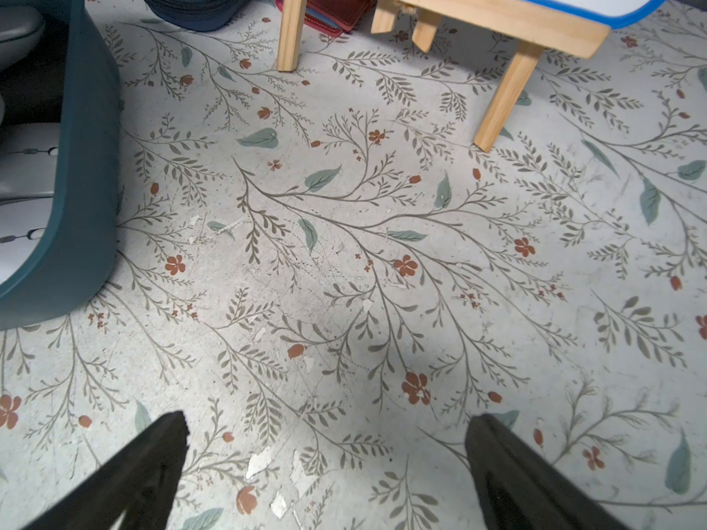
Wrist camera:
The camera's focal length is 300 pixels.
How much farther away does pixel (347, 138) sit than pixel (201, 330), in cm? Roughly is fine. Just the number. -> 6
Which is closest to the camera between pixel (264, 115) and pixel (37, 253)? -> pixel (37, 253)
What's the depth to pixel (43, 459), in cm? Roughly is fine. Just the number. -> 16
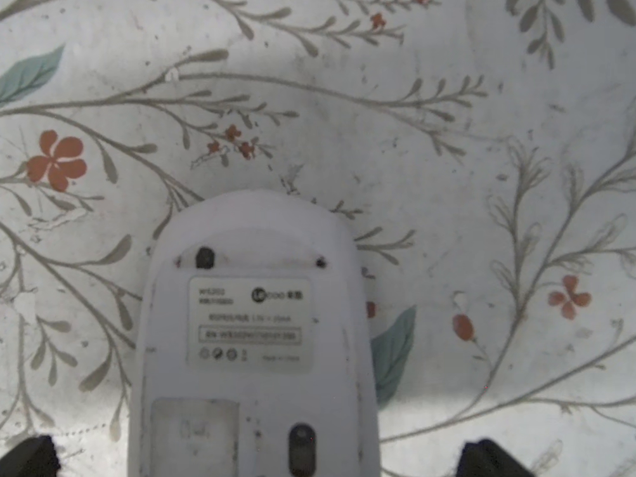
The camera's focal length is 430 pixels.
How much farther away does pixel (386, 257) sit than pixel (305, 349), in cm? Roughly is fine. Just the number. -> 3
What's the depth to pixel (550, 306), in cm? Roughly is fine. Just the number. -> 14
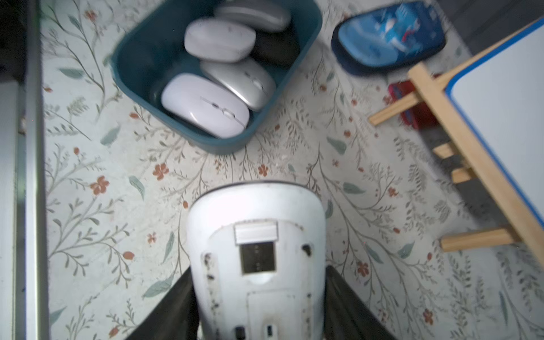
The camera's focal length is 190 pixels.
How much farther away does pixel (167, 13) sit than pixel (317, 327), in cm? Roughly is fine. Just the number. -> 14
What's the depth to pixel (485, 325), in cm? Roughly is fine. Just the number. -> 23
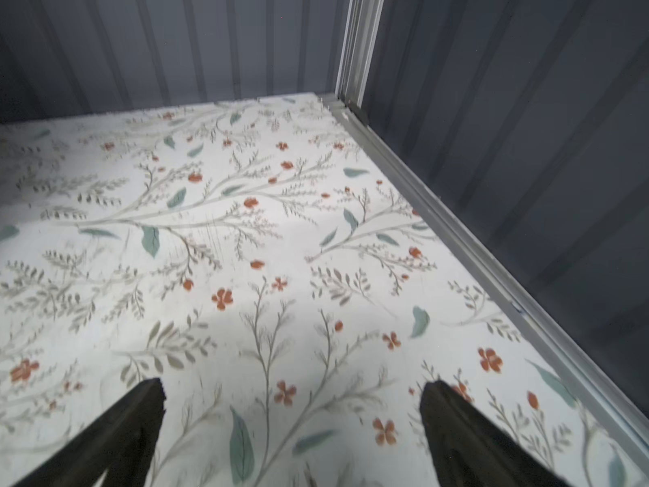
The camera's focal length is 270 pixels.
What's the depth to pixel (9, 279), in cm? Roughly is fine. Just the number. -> 19
